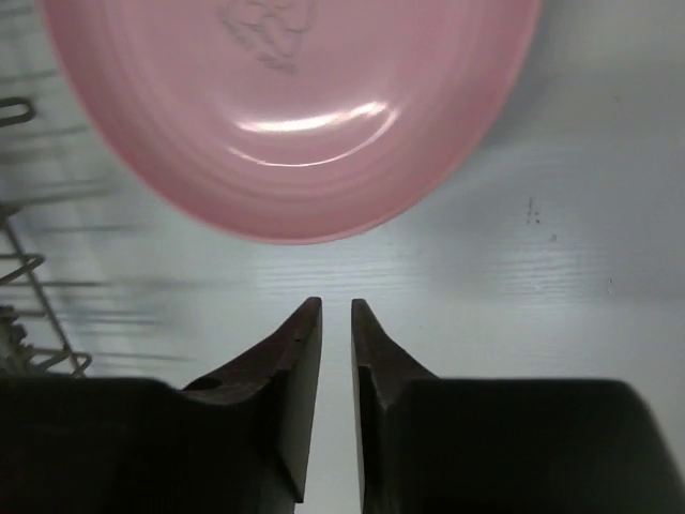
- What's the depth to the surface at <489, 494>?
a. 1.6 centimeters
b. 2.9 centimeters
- b.
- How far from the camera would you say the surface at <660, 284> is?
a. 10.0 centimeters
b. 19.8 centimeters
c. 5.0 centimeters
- b.
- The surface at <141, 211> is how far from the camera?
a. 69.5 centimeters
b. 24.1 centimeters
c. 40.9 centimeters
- b.
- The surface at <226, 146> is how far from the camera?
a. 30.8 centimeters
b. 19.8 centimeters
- b.
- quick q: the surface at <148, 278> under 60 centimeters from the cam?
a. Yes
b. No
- a.
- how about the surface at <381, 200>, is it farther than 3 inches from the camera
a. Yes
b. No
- a.
